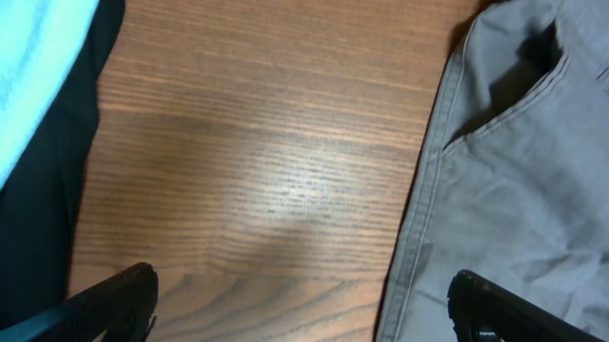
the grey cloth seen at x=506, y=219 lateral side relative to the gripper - Right.
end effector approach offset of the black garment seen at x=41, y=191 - 61 millimeters.
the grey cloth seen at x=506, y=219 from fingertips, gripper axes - 149 millimeters to the right, then 59 millimeters down, then 117 millimeters forward.
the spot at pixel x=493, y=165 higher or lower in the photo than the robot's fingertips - Higher.
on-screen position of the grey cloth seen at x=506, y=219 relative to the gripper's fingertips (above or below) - Above.
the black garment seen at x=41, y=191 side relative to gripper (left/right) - Left.
